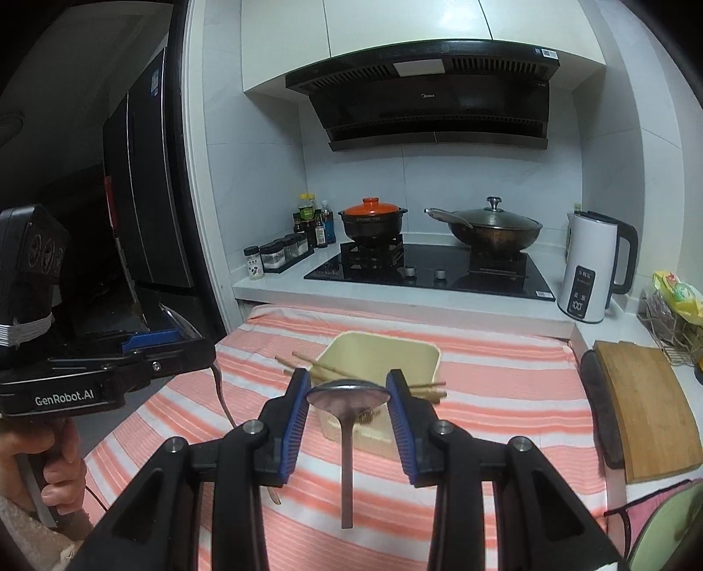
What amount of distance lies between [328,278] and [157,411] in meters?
0.61

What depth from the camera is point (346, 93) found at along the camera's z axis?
78.2 centimetres

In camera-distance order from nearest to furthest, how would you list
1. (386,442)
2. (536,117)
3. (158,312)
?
(386,442), (536,117), (158,312)

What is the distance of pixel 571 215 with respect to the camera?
0.44 metres

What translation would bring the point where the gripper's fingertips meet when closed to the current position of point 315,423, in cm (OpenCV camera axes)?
(-5.4, 16.4, 29.0)

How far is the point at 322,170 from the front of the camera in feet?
3.89

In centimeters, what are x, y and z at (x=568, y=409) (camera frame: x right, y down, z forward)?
(38.6, 18.4, 32.4)

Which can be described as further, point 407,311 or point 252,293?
point 252,293

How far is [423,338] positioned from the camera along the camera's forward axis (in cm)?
58.3

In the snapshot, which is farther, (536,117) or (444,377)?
(536,117)

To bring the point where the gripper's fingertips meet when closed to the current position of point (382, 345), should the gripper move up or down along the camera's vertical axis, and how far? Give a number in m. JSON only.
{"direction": "down", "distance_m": 0.029}

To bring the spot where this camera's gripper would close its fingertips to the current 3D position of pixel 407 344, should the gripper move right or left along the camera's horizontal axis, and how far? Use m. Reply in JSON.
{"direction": "right", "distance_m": 0.090}

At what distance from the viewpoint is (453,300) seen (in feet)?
2.09

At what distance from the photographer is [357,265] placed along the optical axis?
35.86 inches

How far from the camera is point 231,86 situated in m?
0.69

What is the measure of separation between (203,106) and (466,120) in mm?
923

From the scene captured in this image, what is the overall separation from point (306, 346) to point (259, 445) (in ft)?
1.83

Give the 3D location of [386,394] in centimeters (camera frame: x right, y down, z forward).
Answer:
(1.7, 3.8, 10.7)

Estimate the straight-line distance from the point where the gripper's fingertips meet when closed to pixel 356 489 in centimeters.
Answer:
27.6

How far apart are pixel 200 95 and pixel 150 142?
0.34 m

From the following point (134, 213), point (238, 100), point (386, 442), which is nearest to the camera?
point (386, 442)

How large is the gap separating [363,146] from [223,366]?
96.7cm

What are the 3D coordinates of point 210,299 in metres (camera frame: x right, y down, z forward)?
(-0.485, -0.013, 0.879)

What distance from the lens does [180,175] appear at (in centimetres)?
68.5

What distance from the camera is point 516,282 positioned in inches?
26.51

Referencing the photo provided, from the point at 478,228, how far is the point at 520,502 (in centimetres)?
73.7

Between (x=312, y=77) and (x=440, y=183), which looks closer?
(x=312, y=77)
